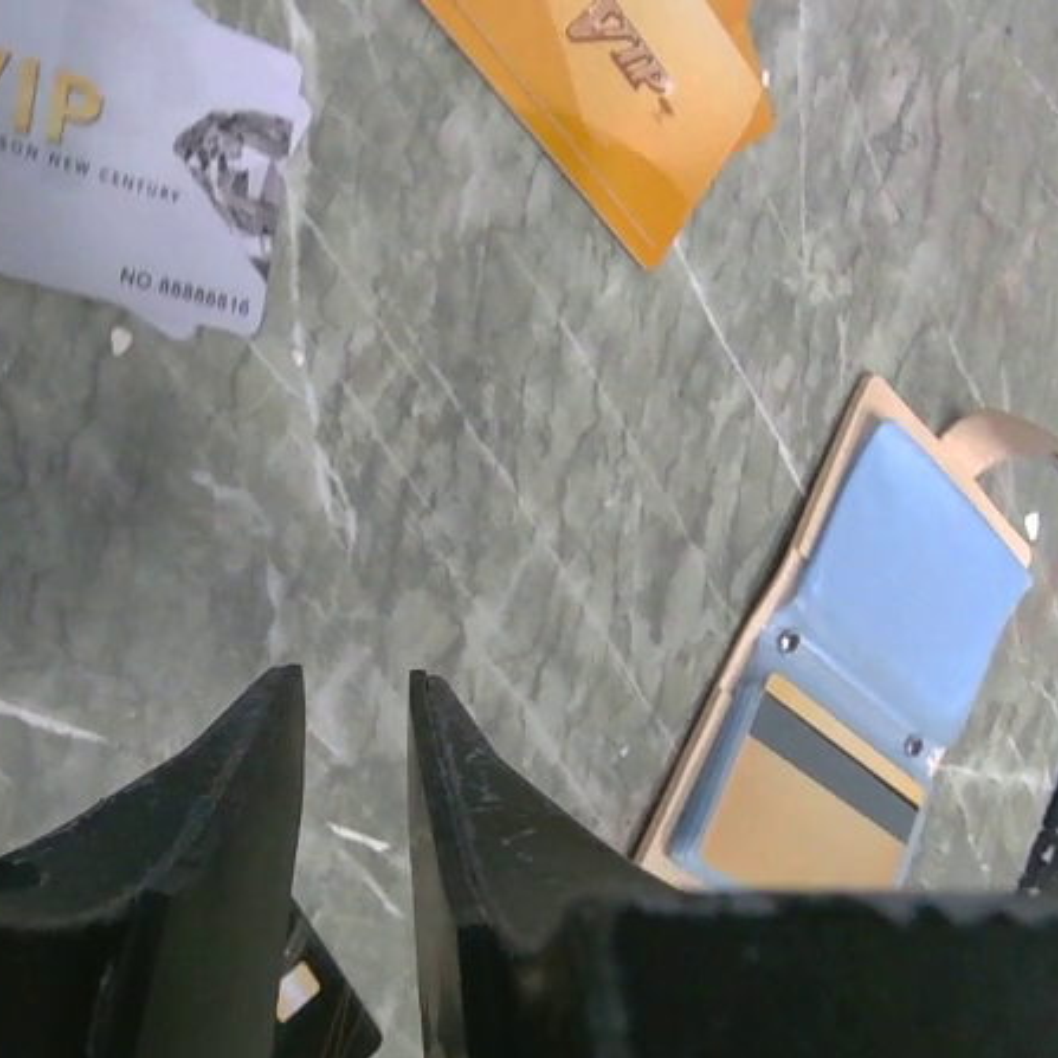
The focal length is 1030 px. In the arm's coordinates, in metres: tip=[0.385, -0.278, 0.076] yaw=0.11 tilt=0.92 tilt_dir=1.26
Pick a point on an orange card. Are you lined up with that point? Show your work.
Orange card: at (626, 84)
Where the gripper would land if lowered vertically: (218, 640)
Offset right in the image ≈ 0.094 m
Offset up in the image ≈ 0.123 m
Image right, in the arm's axes = (cos(yaw), sin(yaw)) = (cos(0.11), sin(0.11)) = (0.994, 0.110)
Image up, in the arm's axes = (-sin(yaw), cos(yaw)) = (-0.110, 0.994)
Move = offset right × image right + offset up × image up = 0.094 × (0.994, 0.110) + 0.123 × (-0.110, 0.994) = (0.080, 0.133) m
Target = tip + move = (0.385, -0.278) + (0.080, 0.133) = (0.465, -0.145) m
Length of the move = √(0.080² + 0.133²) = 0.155 m
Lined up (within 0.02 m)? 0.155 ≥ 0.02, so no
